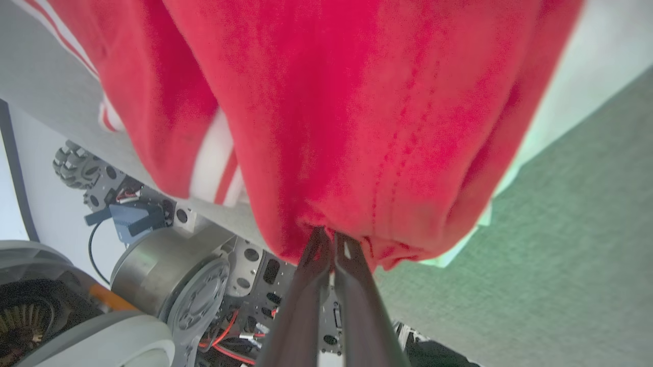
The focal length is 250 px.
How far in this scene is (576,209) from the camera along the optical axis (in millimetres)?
76

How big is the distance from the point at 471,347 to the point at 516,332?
2.5 centimetres

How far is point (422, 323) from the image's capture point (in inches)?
4.86

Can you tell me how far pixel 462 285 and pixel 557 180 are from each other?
0.05 meters

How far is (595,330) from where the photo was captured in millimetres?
90

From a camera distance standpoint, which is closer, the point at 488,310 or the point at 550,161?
the point at 550,161

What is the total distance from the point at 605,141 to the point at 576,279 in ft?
0.17

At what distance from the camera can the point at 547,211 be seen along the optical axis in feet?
0.26

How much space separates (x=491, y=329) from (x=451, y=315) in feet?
0.06

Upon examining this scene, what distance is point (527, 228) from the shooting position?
84 mm

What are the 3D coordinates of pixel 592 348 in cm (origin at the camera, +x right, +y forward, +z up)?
(10.9, 9.4, -6.9)

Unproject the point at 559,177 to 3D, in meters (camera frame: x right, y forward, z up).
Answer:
(0.072, 0.074, 0.001)

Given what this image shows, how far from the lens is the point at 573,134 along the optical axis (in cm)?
6.8

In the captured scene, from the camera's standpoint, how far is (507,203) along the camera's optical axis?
0.272 feet

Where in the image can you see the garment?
[331,101]

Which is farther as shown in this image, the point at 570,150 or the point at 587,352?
the point at 587,352

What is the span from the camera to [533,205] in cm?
8.0
